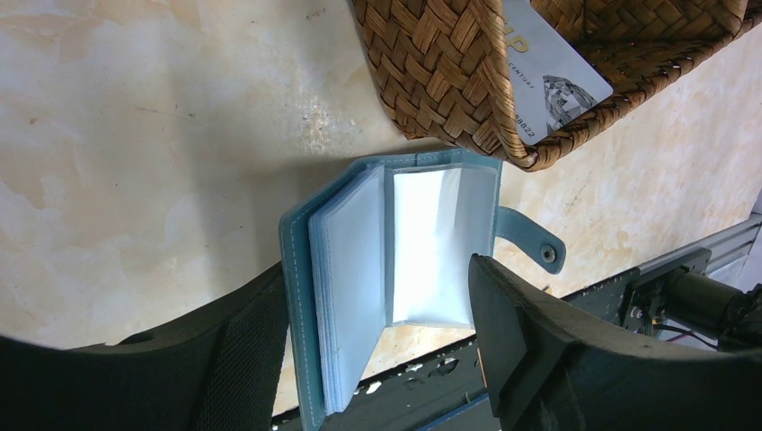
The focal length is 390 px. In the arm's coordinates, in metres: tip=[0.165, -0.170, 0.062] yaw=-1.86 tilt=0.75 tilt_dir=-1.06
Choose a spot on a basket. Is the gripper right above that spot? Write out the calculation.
Basket: pixel (432, 39)
Going straight down, the gripper lands at: (366, 250)
Offset right in the picture ≈ 0.016 m
Offset up in the picture ≈ 0.080 m
Picture right, in the arm's axes = (cos(yaw), sin(yaw)) = (cos(-1.86), sin(-1.86)) = (-0.285, -0.958)
Picture up, in the arm's axes = (-sin(yaw), cos(yaw)) = (0.958, -0.285)
Move = offset right × picture right + offset up × picture up = 0.016 × (-0.285, -0.958) + 0.080 × (0.958, -0.285) = (0.072, -0.038) m
New position = tip + move = (0.165, -0.170) + (0.072, -0.038) = (0.237, -0.208) m
Distance to move = √(0.072² + (-0.038)²) = 0.081 m
Lined up (within 0.02 m)? 0.081 ≥ 0.02, so no
